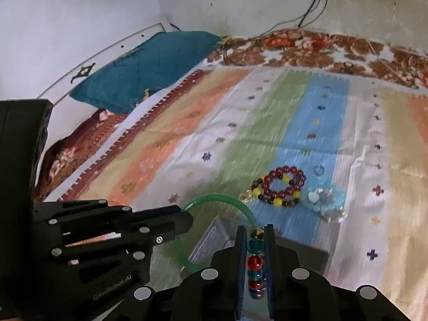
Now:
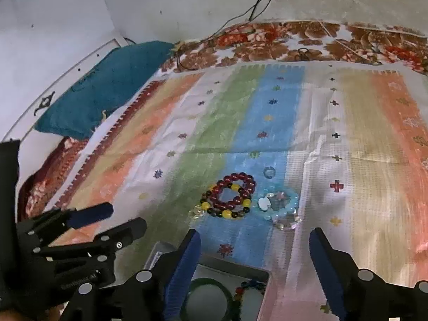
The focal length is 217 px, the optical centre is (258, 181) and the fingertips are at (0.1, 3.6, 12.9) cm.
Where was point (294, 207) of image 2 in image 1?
[340, 203]
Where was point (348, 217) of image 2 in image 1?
[386, 219]
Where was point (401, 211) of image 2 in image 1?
out of view
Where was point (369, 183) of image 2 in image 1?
[404, 193]
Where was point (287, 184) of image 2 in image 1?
[334, 183]
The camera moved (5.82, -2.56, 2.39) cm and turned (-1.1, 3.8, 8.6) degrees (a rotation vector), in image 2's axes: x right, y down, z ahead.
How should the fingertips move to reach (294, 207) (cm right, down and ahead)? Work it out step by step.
Match in image 1: (340, 203)
Lens distortion: too large to triangulate
Estimated depth ≈ 29.9 cm
Right of the camera = (x − centre x) × depth / focal length = (294 − 258) × 29.9 / 217 = 5.0 cm
Down from the camera = (y − centre y) × depth / focal length = (207 − 181) × 29.9 / 217 = 3.6 cm
Offset = (right, down, depth) − fingertips = (5.0, 3.6, 29.9) − (0.1, 3.6, 12.9) = (4.9, 0.0, 17.0) cm
Between the fingers? no
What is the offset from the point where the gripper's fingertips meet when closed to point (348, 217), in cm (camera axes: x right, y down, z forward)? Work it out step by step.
Match in image 1: (386, 219)
Lens distortion: too large to triangulate
Estimated depth ≈ 27.4 cm
Right of the camera ≈ 12.3 cm
Down from the camera ≈ 4.9 cm
Offset = (right, down, depth) − fingertips = (12.3, 4.9, 27.4) − (0.1, 3.6, 12.9) = (12.2, 1.3, 14.5) cm
Between the fingers? no
